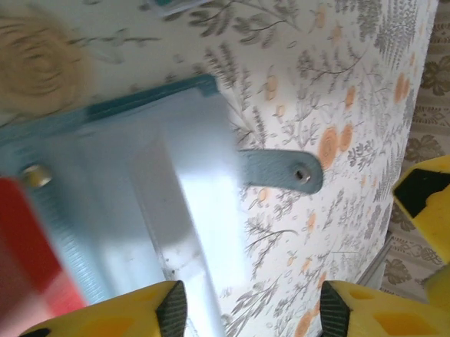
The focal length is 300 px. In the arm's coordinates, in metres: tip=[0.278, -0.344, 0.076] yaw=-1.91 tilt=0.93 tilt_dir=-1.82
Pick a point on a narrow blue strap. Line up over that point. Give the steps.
Narrow blue strap: pixel (280, 169)
Going straight down, the gripper lands at: (158, 244)
Error right in the image ≈ 0.064 m
Error up in the image ≈ 0.018 m
Image right, in the arm's axes = (cos(yaw), sin(yaw)) = (cos(-1.91), sin(-1.91)) = (-0.333, -0.943)
Image up, in the arm's axes = (-sin(yaw), cos(yaw)) = (0.943, -0.333)
Move = error right × image right + error up × image up = 0.064 × (-0.333, -0.943) + 0.018 × (0.943, -0.333) = (-0.004, -0.066) m
Target = tip + move = (0.278, -0.344) + (-0.004, -0.066) = (0.274, -0.410) m
Length of the move = √((-0.004)² + (-0.066)²) = 0.066 m
Lined up to begin with (within 0.02 m)? 0.066 ≥ 0.02, so no
